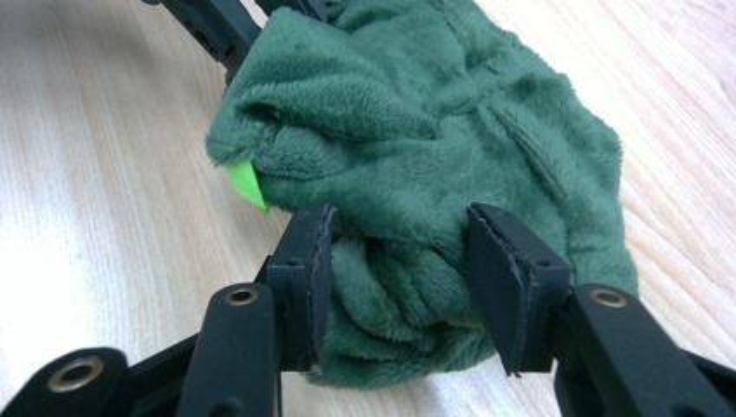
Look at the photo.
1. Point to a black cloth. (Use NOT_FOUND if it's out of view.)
NOT_FOUND
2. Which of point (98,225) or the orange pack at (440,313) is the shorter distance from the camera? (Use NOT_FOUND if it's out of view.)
NOT_FOUND
3. How far into the scene is the bright green tag, counting from the camera, in m? Roughly is fine. (Use NOT_FOUND if it's out of view.)
roughly 0.12 meters
4. Locate the cloth and estimate the distance from the camera (m). (Use NOT_FOUND if it's out of view.)
(434,131), 0.12 meters
